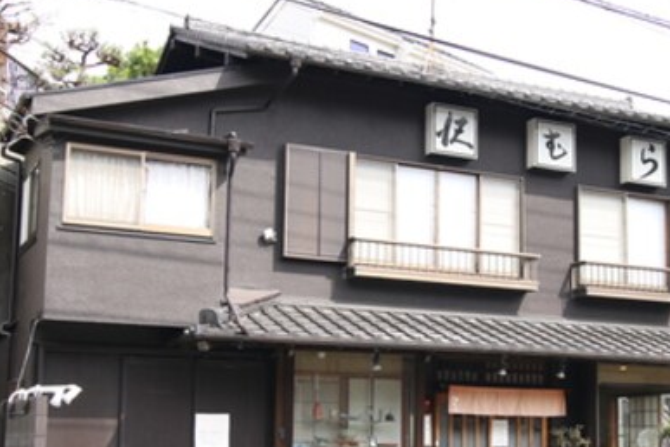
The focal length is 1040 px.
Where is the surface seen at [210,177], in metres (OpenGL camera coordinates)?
(-1.79, 0.65, -15.38)

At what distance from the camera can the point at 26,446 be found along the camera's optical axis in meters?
12.9

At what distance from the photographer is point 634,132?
1854 cm

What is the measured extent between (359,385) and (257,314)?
2227 millimetres

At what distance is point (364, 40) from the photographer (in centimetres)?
2883

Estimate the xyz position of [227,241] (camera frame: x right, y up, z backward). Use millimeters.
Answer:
(-1550, -274, -15398)

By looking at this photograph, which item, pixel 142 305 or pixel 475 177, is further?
pixel 475 177

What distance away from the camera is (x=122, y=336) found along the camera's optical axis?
48.6 ft

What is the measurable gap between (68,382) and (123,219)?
235 cm

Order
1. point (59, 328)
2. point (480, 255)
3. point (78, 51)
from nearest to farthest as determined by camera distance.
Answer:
point (59, 328) → point (480, 255) → point (78, 51)

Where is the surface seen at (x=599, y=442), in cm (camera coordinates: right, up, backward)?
(447, -369, -1715)

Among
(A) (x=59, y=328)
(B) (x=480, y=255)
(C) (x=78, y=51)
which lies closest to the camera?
(A) (x=59, y=328)

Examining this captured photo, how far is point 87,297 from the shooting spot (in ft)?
46.4

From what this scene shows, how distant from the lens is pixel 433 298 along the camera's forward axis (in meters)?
16.7

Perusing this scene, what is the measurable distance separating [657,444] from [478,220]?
5.01 meters

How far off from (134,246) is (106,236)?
40 centimetres

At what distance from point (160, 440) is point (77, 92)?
4.91m

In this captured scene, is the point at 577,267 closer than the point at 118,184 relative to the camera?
No

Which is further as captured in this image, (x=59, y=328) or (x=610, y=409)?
(x=610, y=409)

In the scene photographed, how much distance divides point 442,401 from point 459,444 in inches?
30.4

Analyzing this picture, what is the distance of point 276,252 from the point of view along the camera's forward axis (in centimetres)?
1578

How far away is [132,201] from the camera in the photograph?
1484cm

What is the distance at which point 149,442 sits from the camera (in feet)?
48.3
